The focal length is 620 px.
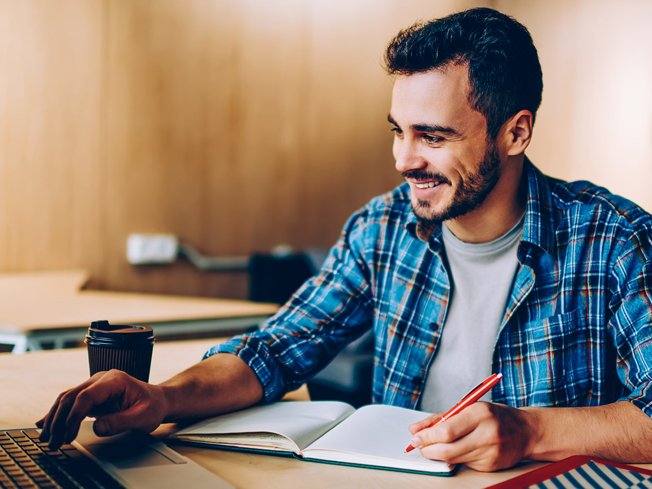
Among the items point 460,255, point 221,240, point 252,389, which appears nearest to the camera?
point 252,389

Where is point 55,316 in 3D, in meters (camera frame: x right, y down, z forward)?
(-0.79, 0.21, 1.85)

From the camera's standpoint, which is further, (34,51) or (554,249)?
(34,51)

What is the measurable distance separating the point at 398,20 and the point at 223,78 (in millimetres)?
1204

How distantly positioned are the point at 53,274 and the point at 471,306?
210cm

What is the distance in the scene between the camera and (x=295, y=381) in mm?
1140

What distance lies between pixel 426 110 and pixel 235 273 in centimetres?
234

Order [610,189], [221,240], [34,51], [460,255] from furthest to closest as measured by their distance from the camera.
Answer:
[610,189]
[221,240]
[34,51]
[460,255]

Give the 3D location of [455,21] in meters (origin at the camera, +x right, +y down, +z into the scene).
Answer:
(0.24, -0.42, 1.15)

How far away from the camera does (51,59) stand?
2.64m

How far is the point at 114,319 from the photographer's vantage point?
1853 millimetres

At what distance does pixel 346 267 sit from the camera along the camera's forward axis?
4.34ft

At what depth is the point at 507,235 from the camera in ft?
4.00

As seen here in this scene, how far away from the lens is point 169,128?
118 inches

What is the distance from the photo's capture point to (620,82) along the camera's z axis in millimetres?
4832

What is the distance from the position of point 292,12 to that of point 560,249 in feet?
8.53

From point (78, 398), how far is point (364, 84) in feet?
10.2

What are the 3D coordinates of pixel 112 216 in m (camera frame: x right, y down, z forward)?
(-0.97, -0.13, 2.87)

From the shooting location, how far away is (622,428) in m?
0.83

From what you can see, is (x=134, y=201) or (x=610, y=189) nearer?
(x=134, y=201)

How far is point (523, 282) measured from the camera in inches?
44.5

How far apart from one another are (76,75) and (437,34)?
6.78ft
